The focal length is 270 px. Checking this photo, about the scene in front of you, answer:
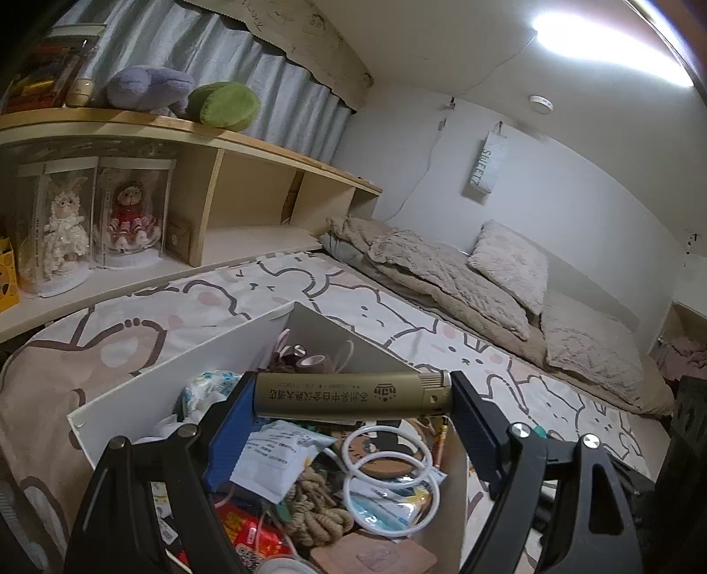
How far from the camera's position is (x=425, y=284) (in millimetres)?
900

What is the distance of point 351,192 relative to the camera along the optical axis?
1050 mm

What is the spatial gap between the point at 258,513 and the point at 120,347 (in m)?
0.28

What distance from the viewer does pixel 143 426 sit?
148mm

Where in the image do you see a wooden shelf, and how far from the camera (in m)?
(222, 145), 0.409 m

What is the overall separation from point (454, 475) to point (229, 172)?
908 mm

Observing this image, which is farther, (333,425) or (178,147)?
(178,147)

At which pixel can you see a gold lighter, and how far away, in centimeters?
(349,396), 10.0 centimeters

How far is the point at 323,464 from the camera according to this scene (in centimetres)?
19.0

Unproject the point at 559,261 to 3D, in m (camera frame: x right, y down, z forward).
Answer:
(1.027, -0.145, 1.071)

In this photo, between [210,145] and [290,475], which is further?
[210,145]

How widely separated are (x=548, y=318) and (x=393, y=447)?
1.07 metres

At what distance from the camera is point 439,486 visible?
7.55 inches

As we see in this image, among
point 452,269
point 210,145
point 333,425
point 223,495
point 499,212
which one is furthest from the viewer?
point 499,212

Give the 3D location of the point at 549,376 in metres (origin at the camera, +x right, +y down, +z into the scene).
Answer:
(0.686, 0.300, 0.728)

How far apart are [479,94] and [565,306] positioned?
3.438 ft

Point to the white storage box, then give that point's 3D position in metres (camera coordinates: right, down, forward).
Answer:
[177, 366], at (-0.142, 0.062, 0.178)

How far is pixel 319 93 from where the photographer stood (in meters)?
0.96

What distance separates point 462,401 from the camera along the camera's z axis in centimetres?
9.0

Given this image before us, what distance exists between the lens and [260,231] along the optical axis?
2.965 ft
